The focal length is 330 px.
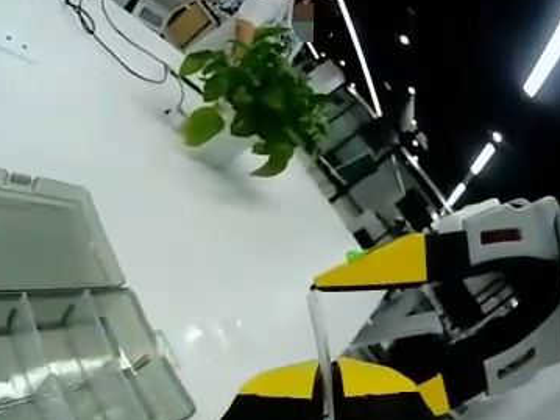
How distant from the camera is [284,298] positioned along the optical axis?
59.2 centimetres

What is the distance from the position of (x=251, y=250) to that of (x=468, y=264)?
51.0 cm

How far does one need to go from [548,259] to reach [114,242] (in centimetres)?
37.7

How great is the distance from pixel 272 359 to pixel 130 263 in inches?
9.15

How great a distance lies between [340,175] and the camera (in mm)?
2130

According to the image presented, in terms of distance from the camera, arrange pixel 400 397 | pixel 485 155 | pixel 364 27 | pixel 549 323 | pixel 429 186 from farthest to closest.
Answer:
pixel 429 186 > pixel 364 27 > pixel 485 155 > pixel 549 323 > pixel 400 397

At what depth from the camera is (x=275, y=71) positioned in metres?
0.629

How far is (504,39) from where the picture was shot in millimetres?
2450

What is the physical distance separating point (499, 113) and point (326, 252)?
3571 mm

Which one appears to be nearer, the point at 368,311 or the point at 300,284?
the point at 300,284

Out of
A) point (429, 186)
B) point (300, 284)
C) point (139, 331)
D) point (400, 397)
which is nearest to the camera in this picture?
point (400, 397)

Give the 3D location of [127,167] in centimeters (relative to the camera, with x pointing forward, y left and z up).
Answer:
(43.4, 22.1, 6.0)

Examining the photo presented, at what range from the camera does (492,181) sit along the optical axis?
4247mm

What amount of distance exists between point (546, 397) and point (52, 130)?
8.727 feet

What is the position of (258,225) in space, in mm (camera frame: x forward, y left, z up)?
(728, 49, -34)

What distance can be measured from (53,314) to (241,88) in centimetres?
52.2

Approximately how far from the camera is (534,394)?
1514mm

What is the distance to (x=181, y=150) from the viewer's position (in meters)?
0.631

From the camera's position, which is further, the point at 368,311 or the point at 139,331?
the point at 368,311

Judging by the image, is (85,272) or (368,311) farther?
(368,311)

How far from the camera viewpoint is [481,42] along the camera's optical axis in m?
2.792

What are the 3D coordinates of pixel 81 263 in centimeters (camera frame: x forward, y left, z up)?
(24.3, 17.2, -4.4)

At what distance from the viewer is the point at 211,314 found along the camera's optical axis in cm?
39.1
